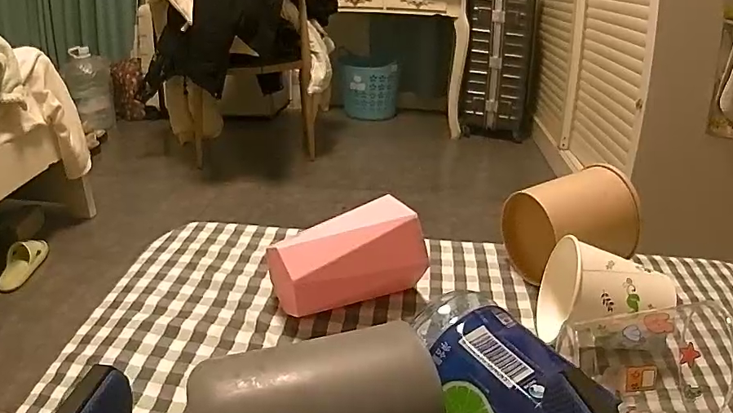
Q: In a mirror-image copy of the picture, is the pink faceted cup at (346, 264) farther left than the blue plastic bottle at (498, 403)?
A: no
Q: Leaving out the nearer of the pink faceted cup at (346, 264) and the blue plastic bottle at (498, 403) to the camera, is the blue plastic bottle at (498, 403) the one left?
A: no
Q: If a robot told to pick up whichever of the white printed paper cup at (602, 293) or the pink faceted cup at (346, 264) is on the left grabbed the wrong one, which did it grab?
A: the white printed paper cup
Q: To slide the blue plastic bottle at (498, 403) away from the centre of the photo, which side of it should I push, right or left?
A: left
